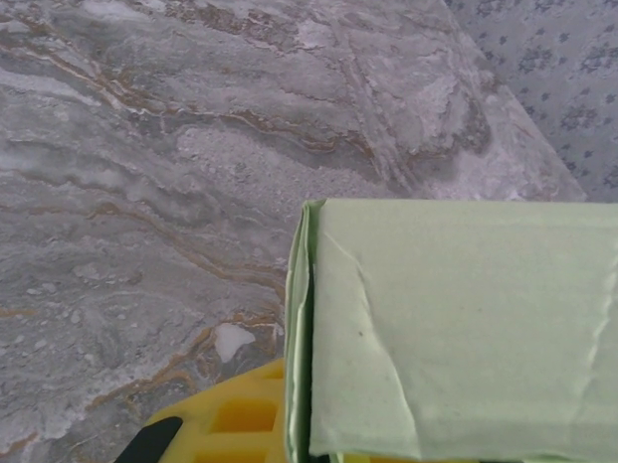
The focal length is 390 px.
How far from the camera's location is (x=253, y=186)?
251 millimetres

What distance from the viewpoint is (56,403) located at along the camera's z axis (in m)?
0.15

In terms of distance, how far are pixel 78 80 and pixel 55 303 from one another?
0.13 meters

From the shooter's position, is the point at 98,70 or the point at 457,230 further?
the point at 98,70

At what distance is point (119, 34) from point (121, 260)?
5.96 inches

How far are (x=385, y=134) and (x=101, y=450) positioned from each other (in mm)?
307

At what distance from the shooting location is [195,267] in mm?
208

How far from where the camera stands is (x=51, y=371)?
0.516ft

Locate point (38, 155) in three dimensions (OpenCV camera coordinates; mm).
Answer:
(-131, -37, 189)

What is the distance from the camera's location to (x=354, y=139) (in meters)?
0.33

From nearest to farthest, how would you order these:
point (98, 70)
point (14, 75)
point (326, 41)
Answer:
point (14, 75) → point (98, 70) → point (326, 41)

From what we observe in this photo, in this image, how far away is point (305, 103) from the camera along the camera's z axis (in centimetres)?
31.2

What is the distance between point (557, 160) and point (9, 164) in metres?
0.65

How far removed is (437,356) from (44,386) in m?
0.17

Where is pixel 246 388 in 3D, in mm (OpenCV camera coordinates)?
(-12, 29, 72)

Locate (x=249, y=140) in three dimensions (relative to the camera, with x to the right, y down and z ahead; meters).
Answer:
(-0.040, -0.062, 0.265)

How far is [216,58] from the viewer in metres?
0.28

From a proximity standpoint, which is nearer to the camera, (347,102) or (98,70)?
(98,70)

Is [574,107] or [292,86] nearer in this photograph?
[292,86]

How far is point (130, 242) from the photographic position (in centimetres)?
19.5

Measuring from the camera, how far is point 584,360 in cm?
5.2

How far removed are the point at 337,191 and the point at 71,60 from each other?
183 mm

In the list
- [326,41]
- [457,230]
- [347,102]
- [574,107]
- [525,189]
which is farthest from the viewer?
[574,107]
